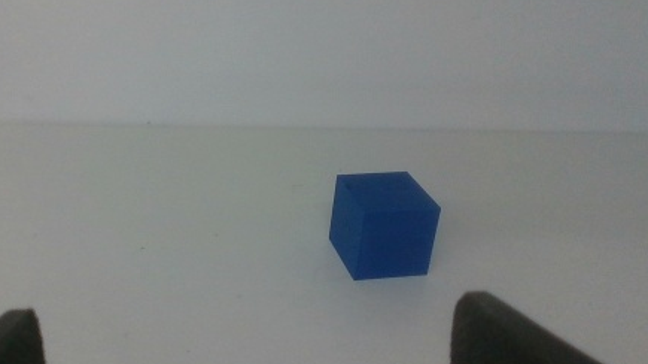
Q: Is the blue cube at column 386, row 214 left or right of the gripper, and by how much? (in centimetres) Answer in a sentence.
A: The side-to-side move that centers the gripper on the blue cube at column 386, row 214 is 9.2 centimetres to the right.
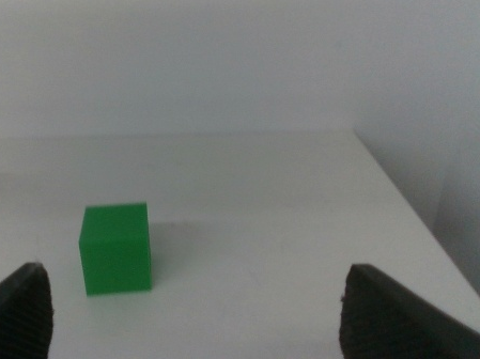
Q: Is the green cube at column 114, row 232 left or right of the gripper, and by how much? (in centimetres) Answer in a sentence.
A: The side-to-side move that centers the gripper on the green cube at column 114, row 232 is 5.2 centimetres to the left.
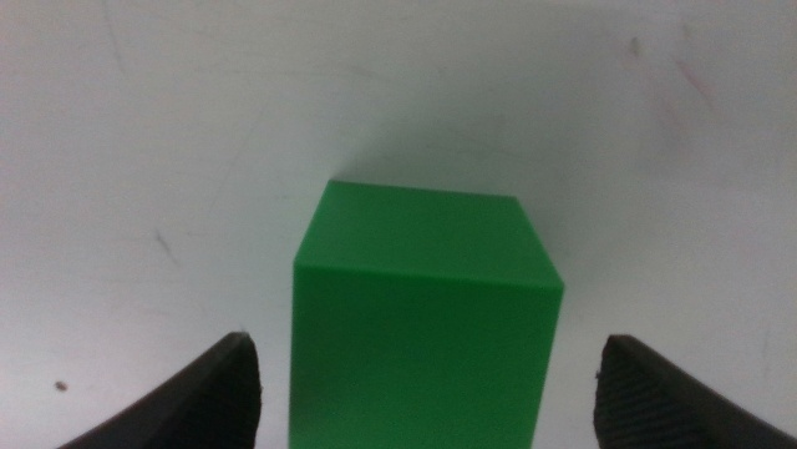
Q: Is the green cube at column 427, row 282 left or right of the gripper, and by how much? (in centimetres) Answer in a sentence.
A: The side-to-side move that centers the gripper on the green cube at column 427, row 282 is 0.1 centimetres to the left.
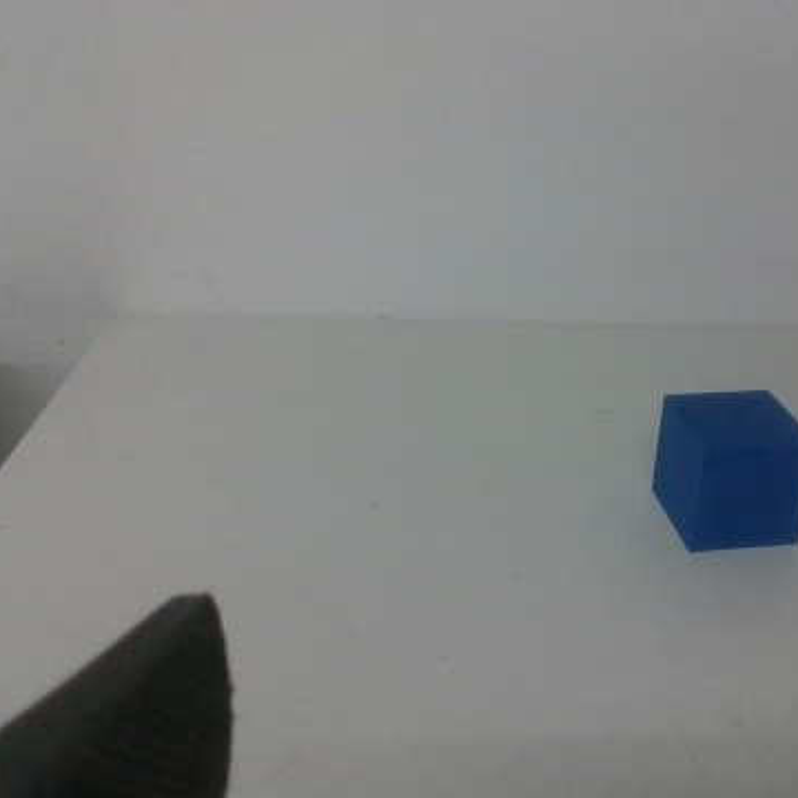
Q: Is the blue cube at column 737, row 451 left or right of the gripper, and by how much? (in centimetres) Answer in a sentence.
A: The side-to-side move that centers the gripper on the blue cube at column 737, row 451 is 9.2 centimetres to the right.
